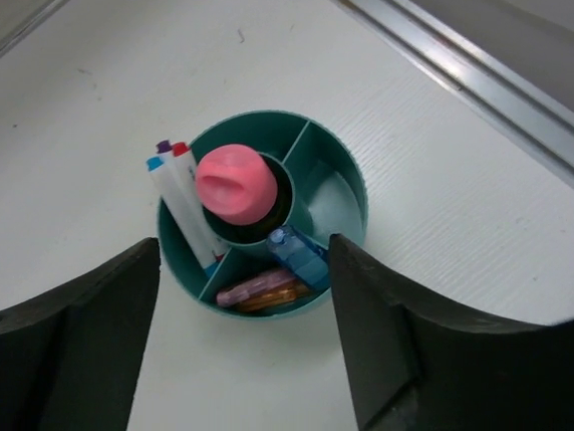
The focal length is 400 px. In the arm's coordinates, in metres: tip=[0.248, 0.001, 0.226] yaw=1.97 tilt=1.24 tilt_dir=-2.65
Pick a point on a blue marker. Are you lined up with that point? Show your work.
Blue marker: at (300, 253)
Spot straight below the gripper: (299, 283)
Offset right in the image ≈ 0.006 m
Offset up in the image ≈ 0.015 m
Image right, in the arm's axes = (cos(yaw), sin(yaw)) = (cos(1.97), sin(1.97)) = (-0.389, 0.921)
Image up, in the arm's axes = (-sin(yaw), cos(yaw)) = (-0.921, -0.389)
Move = offset right × image right + offset up × image up = 0.006 × (-0.389, 0.921) + 0.015 × (-0.921, -0.389) = (-0.016, 0.000) m
Goal = tip + move = (0.248, 0.001) + (-0.016, 0.000) = (0.232, 0.001) m
Distance to move = √((-0.016)² + 0.000²) = 0.016 m
Lined up (within 0.02 m)? 0.016 < 0.02, so yes
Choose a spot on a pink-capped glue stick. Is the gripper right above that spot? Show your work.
Pink-capped glue stick: at (234, 183)
Spot straight below the gripper: (299, 283)
Offset right in the image ≈ -0.020 m
Offset up in the image ≈ 0.045 m
Image right, in the arm's axes = (cos(yaw), sin(yaw)) = (cos(1.97), sin(1.97)) = (-0.389, 0.921)
Image up, in the arm's axes = (-sin(yaw), cos(yaw)) = (-0.921, -0.389)
Move = offset right × image right + offset up × image up = -0.020 × (-0.389, 0.921) + 0.045 × (-0.921, -0.389) = (-0.034, -0.036) m
Goal = tip + move = (0.248, 0.001) + (-0.034, -0.036) = (0.214, -0.035) m
Distance to move = √((-0.034)² + (-0.036)²) = 0.050 m
Lined up (within 0.02 m)? 0.050 ≥ 0.02, so no
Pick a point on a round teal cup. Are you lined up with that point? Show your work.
Round teal cup: at (341, 205)
Spot straight below the gripper: (299, 283)
Offset right in the image ≈ 0.028 m
Offset up in the image ≈ 0.072 m
Image right, in the arm's axes = (cos(yaw), sin(yaw)) = (cos(1.97), sin(1.97)) = (-0.389, 0.921)
Image up, in the arm's axes = (-sin(yaw), cos(yaw)) = (-0.921, -0.389)
Move = offset right × image right + offset up × image up = 0.028 × (-0.389, 0.921) + 0.072 × (-0.921, -0.389) = (-0.077, -0.002) m
Goal = tip + move = (0.248, 0.001) + (-0.077, -0.002) = (0.171, -0.001) m
Distance to move = √((-0.077)² + (-0.002)²) = 0.077 m
Lined up (within 0.02 m)? 0.077 ≥ 0.02, so no
